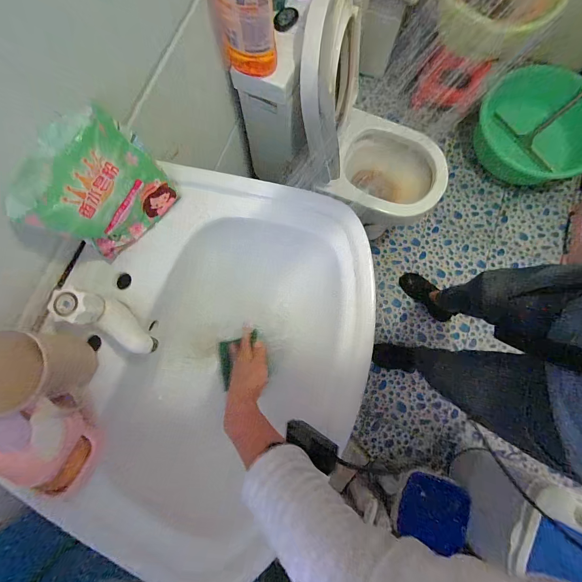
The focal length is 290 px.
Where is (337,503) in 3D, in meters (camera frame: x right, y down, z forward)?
(0.040, 0.184, 0.252)

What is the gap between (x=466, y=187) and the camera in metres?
1.479

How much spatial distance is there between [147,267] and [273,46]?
51.1 cm

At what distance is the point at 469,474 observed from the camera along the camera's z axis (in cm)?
110.0

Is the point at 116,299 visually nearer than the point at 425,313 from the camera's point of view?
Yes

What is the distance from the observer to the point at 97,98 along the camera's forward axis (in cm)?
57.6

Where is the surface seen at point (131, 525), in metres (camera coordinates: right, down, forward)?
(-0.206, 0.303, 0.374)

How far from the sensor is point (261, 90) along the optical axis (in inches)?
26.30

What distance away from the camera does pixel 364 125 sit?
3.426ft

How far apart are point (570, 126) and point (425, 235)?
85.5 cm

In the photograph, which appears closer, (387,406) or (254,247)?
(254,247)

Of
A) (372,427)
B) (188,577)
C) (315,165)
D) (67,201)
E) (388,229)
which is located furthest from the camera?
(388,229)

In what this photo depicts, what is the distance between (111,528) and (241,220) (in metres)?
0.453

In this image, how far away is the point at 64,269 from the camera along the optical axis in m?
0.420

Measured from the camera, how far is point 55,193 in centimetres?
32.1

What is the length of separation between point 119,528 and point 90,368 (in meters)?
0.207

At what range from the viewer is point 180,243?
18.55 inches

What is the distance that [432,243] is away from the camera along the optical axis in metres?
1.403

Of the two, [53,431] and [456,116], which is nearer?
[53,431]

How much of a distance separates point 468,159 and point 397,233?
58.6 cm

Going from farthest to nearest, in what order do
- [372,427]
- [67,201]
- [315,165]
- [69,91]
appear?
[372,427] → [315,165] → [69,91] → [67,201]

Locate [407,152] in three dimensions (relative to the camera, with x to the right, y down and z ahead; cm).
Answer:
(44.7, -53.2, 111.5)

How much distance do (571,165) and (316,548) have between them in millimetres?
1905
